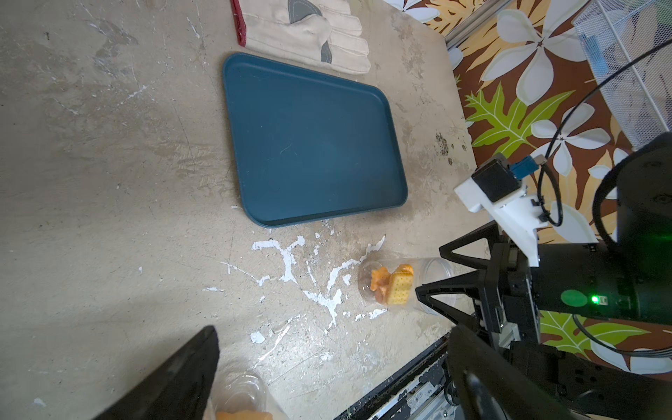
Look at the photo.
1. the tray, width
I'd put it at 8.7 inches.
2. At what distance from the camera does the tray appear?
About 14.2 inches from the camera.
